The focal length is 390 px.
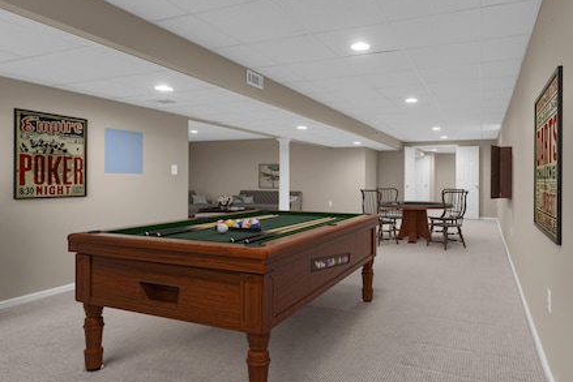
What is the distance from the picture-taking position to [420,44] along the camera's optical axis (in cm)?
326

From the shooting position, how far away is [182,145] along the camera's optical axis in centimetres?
591

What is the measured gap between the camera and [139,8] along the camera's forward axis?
9.21ft

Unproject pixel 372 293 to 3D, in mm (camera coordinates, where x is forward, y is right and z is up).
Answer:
(3795, 856, -1007)

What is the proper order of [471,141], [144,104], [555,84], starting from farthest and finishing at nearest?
[471,141]
[144,104]
[555,84]

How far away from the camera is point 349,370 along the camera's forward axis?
2.39 meters

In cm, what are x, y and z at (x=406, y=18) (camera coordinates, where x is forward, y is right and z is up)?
(274, 88, 126)

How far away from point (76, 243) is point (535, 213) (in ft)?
9.83

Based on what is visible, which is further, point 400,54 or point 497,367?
point 400,54

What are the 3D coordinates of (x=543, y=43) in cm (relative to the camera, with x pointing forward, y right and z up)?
(232, 166, 95)

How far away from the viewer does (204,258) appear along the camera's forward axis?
208 cm

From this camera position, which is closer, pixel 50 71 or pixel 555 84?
pixel 555 84

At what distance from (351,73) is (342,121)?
273cm

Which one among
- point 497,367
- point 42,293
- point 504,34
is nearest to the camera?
point 497,367

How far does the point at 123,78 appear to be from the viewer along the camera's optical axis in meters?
3.79

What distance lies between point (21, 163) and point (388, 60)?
3653 millimetres

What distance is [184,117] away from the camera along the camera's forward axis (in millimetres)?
5905

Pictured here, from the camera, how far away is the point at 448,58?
3589mm

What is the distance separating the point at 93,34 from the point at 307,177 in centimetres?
900

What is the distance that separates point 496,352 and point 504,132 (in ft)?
17.0

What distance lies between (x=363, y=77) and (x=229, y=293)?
3154mm

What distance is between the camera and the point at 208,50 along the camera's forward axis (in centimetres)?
368

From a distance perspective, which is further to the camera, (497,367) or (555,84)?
(497,367)
